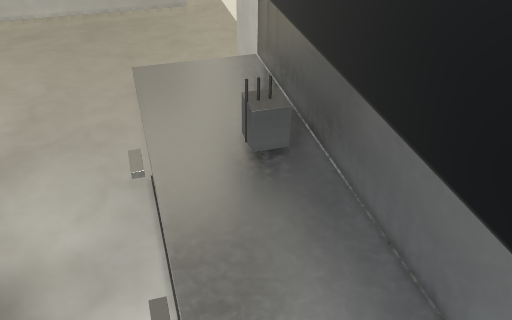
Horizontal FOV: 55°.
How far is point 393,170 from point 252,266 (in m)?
0.66

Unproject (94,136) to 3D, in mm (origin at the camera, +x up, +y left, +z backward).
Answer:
(207, 1420, -4305)

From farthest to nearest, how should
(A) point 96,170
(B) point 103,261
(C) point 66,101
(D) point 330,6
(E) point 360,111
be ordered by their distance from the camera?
(C) point 66,101 → (A) point 96,170 → (B) point 103,261 → (E) point 360,111 → (D) point 330,6

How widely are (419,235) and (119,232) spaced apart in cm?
220.4

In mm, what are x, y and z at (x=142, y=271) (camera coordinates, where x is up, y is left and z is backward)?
(-700, 713, -3074)

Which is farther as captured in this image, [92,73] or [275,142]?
[92,73]

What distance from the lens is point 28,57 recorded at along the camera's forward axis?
560.9 cm

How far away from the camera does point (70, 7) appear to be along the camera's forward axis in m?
6.66

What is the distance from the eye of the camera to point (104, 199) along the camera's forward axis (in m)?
3.63

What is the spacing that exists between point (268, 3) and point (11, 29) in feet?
15.11

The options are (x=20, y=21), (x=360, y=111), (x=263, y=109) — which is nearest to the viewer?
(x=360, y=111)

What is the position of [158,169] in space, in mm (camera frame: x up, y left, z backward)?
(-46, 474, -2381)

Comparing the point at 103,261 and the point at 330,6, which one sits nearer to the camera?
the point at 330,6

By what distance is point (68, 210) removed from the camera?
11.559 feet

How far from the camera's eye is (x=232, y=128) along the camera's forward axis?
2.69 m

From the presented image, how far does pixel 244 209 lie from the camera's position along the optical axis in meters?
2.15

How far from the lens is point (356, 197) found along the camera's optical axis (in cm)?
234.6

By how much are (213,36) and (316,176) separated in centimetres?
425.0

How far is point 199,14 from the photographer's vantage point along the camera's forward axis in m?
6.82

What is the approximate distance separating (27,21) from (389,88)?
7379 millimetres

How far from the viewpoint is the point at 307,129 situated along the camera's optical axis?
269.1 centimetres

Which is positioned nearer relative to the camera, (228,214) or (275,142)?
(228,214)

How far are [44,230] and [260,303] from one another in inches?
85.63
